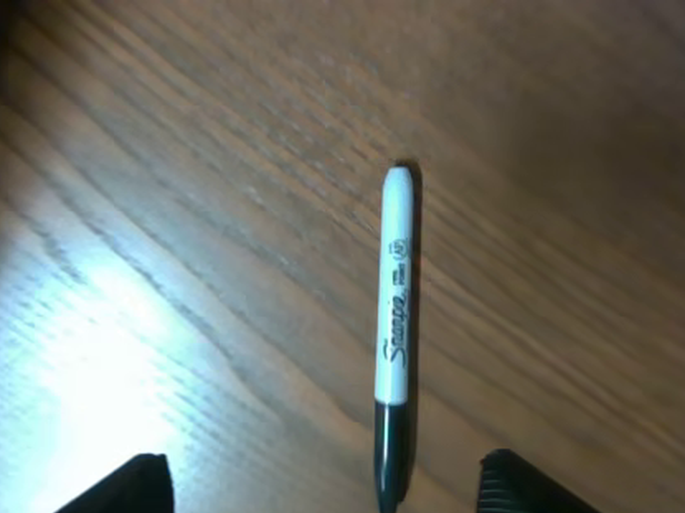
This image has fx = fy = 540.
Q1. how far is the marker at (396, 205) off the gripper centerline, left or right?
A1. 27 millimetres right

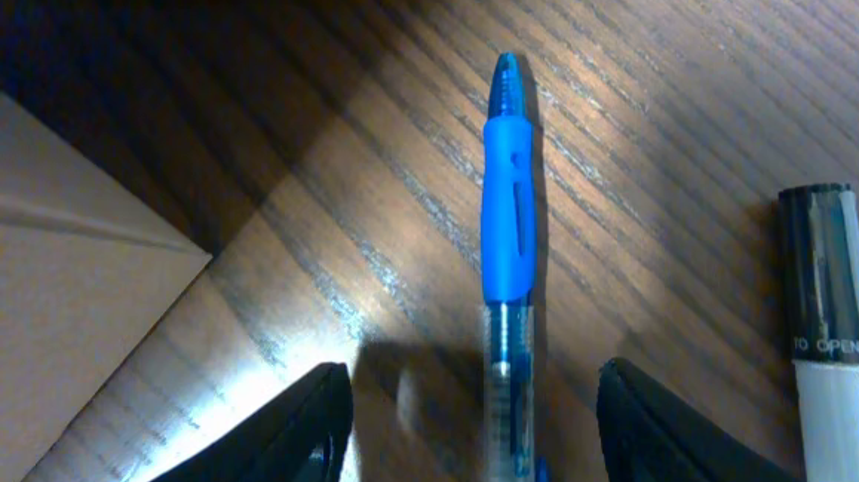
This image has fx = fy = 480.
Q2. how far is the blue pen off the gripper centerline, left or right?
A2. 8 millimetres right

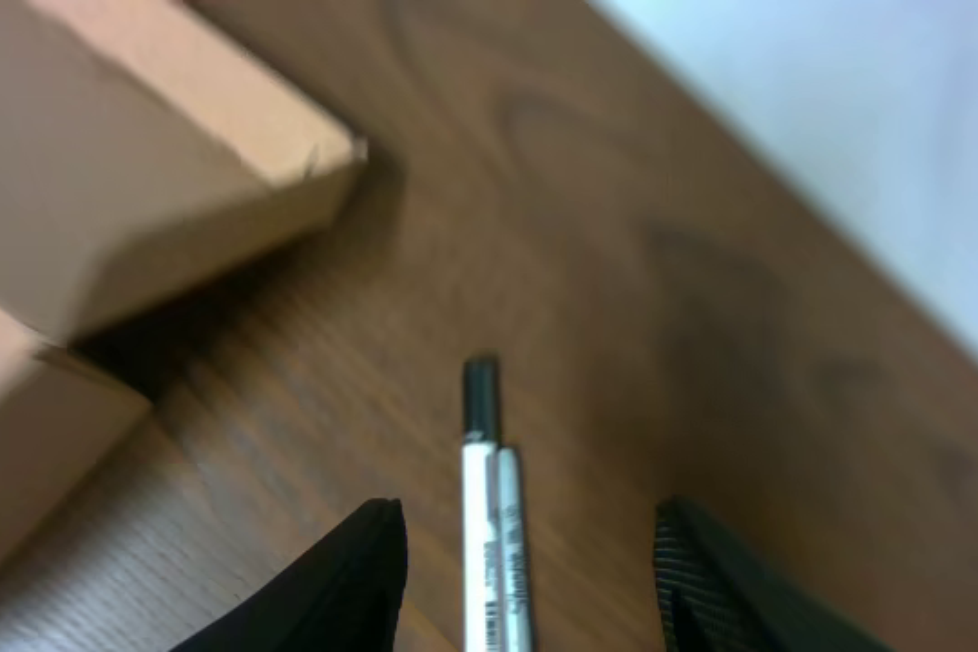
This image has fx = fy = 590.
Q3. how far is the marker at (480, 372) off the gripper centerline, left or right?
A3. 22 millimetres left

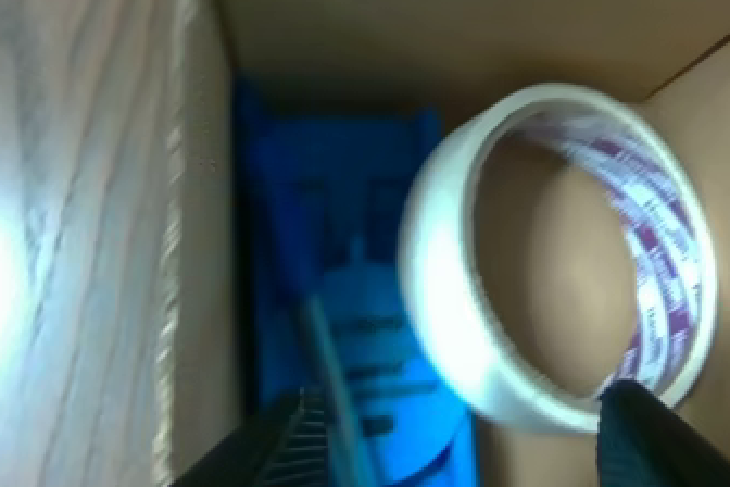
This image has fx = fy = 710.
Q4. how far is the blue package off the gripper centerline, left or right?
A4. 29 millimetres left

